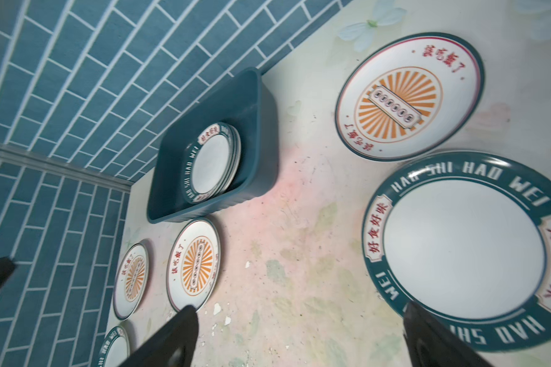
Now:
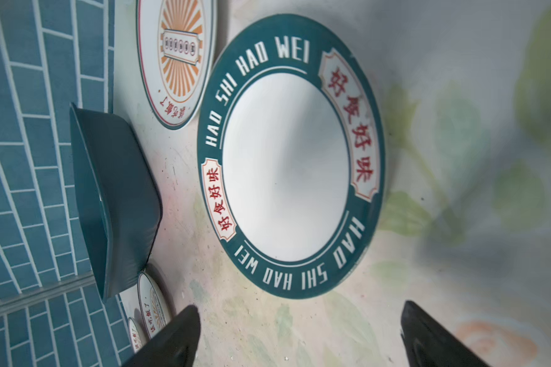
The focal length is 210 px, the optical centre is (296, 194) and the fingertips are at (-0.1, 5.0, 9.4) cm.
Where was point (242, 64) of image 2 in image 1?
[468, 166]
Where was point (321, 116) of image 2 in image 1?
[528, 241]
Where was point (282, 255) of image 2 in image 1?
[428, 302]
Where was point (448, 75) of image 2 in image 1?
out of view
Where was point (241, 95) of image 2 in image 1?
[450, 180]
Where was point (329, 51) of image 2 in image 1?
out of view
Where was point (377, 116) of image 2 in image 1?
out of view
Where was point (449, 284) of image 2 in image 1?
out of view
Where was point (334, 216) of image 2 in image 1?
[503, 304]
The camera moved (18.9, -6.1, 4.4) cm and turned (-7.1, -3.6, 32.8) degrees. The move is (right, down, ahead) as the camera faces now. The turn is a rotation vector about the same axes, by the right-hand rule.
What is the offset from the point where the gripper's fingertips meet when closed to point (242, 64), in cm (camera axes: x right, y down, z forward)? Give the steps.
Match in image 1: (468, 166)
Lens distortion: small
Corrected for the turn = (468, 166) rotated by (7.1, 3.6, -32.8) degrees = (445, 34)
Parallax in x = 445 - 242 = 203 px
Pixels from centre = 445 - 296 = 149 px
Depth = (focal length * move right - pixels from centre * move ahead) / parallax = (210 * 18.9 - 149 * 4.4) / 203 = (3969 - 655.6) / 203 = 3313.4 / 203 = 16.3 cm
Right of the camera: about -4.3 cm
Down from the camera: about -9.4 cm
Offset = (right, down, depth) - fingertips = (-4.3, -9.4, 16.3) - (-0.1, 5.0, 9.4) = (-4.2, -14.4, 6.9) cm
Is that point where the fingertips would close? no
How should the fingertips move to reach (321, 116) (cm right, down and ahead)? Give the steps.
Match in image 1: (528, 241)
Lens distortion: small
Corrected for the turn = (528, 241) rotated by (7.1, 3.6, -32.8) degrees = (544, 69)
Parallax in x = 544 - 321 = 223 px
Pixels from centre = 544 - 296 = 248 px
Depth = (focal length * move right - pixels from centre * move ahead) / parallax = (210 * 18.9 - 248 * 4.4) / 223 = (3969 - 1091.2) / 223 = 2877.8 / 223 = 12.9 cm
Right of the camera: about 1.5 cm
Down from the camera: about -4.5 cm
Offset = (right, down, depth) - fingertips = (1.5, -4.5, 12.9) - (-0.1, 5.0, 9.4) = (1.6, -9.5, 3.5) cm
Is that point where the fingertips would close? no
